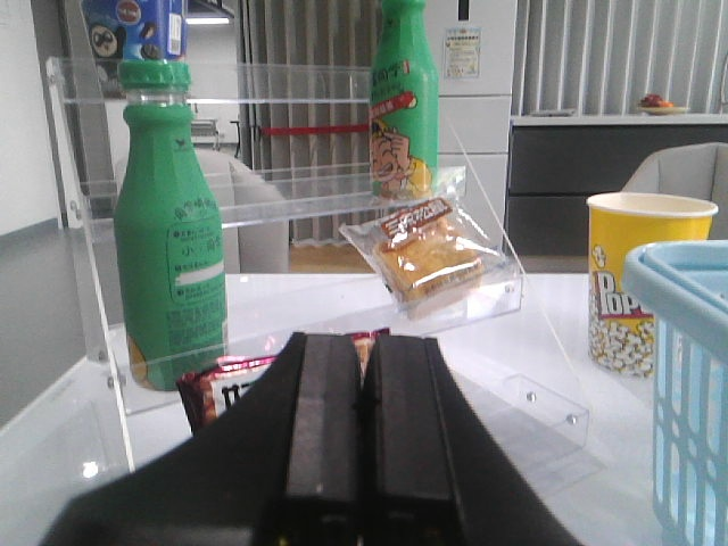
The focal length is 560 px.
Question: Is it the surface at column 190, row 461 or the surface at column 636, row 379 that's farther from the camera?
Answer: the surface at column 636, row 379

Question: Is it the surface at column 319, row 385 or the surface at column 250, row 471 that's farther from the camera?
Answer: the surface at column 319, row 385

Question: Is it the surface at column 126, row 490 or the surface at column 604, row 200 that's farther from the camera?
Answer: the surface at column 604, row 200

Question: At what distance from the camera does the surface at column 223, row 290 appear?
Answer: 38.0 centimeters

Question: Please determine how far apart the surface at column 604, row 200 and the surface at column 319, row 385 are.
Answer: 60.2 centimeters

